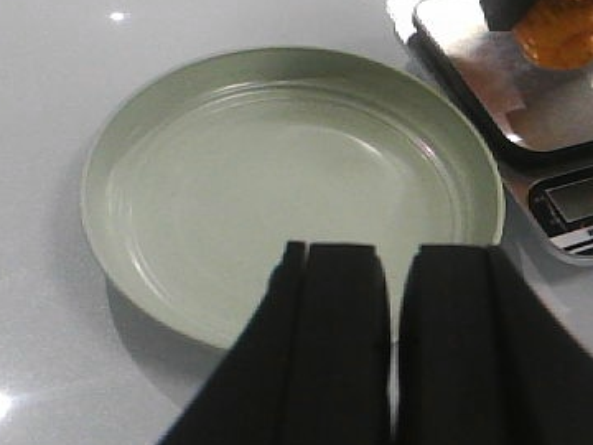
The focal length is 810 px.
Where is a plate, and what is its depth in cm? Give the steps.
Position in the image: (251, 150)
Endpoints: (84, 228), (486, 149)
Apparent span = sqrt((486 - 84)^2 + (228 - 149)^2) = 410 px
True span ≈ 19.6 cm
Depth = focal length * true span / apparent span = 810 * 19.6 / 410 = 38.7 cm
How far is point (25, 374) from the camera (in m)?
0.327
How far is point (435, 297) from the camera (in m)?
0.102
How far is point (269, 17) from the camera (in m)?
0.528
